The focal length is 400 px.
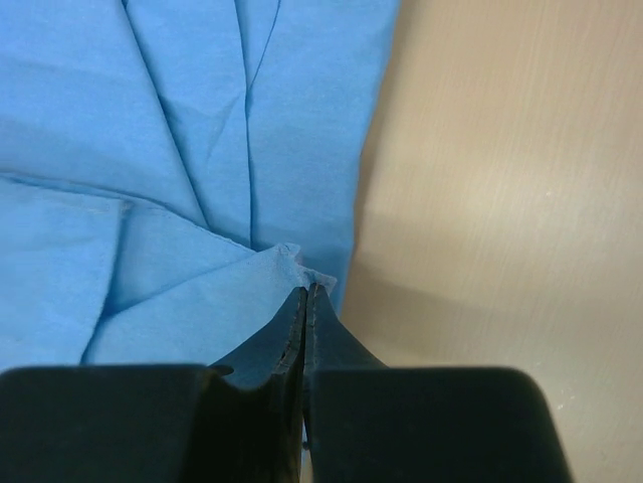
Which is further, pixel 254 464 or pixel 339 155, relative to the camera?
pixel 339 155

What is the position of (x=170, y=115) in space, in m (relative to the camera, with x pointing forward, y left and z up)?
(0.193, 0.075, 0.063)

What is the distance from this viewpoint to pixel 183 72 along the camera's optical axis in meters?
0.190

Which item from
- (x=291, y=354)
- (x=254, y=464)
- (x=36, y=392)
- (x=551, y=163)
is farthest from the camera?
(x=551, y=163)

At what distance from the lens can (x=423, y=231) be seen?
18.1cm

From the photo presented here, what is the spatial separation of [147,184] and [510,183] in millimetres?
170

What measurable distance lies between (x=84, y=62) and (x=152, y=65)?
35mm

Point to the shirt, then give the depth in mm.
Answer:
(151, 121), 192 mm

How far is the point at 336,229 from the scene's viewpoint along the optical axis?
0.184 m

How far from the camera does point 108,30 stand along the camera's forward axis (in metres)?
0.192

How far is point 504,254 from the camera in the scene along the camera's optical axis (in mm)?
172

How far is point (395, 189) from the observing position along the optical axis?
18.1 cm

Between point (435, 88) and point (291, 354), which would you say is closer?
point (291, 354)

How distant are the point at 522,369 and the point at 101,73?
24.4cm

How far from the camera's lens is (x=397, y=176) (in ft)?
0.592

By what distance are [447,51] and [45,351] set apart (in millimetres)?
243

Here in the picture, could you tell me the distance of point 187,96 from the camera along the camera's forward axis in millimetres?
189

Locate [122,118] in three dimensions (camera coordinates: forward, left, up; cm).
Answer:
(19.6, 10.0, 6.2)
